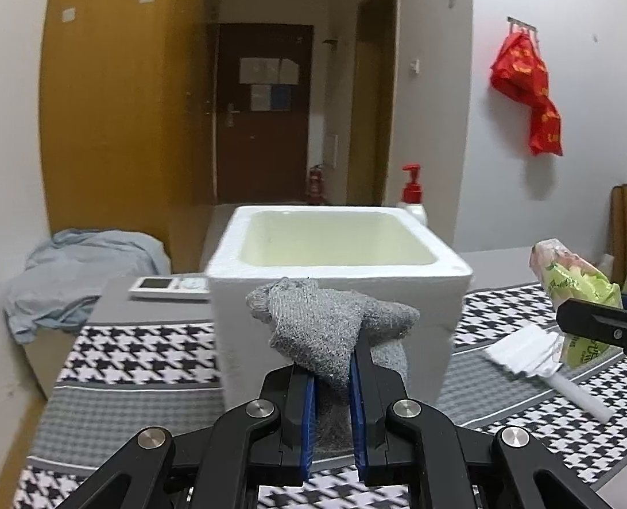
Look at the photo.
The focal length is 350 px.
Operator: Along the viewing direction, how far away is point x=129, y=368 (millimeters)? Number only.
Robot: 347
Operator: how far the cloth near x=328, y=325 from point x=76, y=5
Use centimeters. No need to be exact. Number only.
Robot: 166
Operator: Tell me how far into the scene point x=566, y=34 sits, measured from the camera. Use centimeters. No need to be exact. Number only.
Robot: 125
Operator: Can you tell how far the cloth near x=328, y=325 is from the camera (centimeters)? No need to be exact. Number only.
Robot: 10
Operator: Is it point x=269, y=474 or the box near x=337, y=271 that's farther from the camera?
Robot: box near x=337, y=271
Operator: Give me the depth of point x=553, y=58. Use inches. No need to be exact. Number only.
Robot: 51
